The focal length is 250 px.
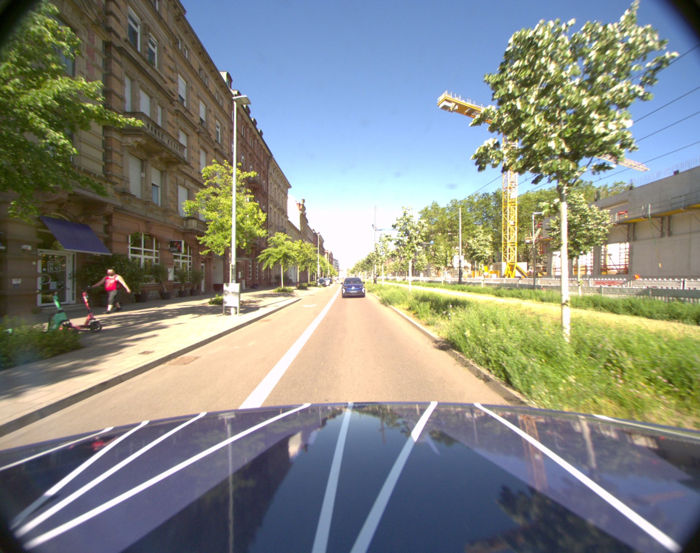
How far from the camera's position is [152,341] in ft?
20.6

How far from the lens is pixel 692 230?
21.5 metres

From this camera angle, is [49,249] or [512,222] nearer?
[49,249]

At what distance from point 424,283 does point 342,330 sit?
108 feet

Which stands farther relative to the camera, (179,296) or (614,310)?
(179,296)

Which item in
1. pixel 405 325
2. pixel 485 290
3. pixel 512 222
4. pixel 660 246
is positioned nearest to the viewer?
pixel 405 325

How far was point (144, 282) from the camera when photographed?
1175 cm

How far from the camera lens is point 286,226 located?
46120 mm

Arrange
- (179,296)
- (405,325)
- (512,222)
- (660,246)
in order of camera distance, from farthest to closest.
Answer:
(512,222) > (660,246) > (179,296) > (405,325)

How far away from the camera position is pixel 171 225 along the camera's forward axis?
1498cm

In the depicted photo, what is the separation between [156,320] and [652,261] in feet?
132

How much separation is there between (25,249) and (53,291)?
79.2 inches

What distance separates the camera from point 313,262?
42.9 metres

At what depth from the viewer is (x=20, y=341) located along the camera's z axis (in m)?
4.34

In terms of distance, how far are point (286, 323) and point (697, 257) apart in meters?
34.5

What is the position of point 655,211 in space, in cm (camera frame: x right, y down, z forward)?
(3007, -672, 2428)

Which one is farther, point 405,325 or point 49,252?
point 49,252

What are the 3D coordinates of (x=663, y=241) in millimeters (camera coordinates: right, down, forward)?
(29993, -3597, 23582)

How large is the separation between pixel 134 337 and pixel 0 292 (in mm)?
5810

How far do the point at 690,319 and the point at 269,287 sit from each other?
32.3m

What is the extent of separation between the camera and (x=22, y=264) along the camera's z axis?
8.34m

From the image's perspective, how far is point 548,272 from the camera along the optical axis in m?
39.1

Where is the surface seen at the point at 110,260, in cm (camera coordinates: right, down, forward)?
(-1072, -85, 1092)
